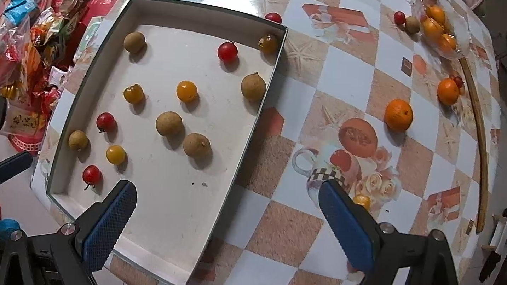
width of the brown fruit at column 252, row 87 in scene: 0.026 m
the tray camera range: 0.213 m
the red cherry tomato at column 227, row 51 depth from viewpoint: 0.222 m
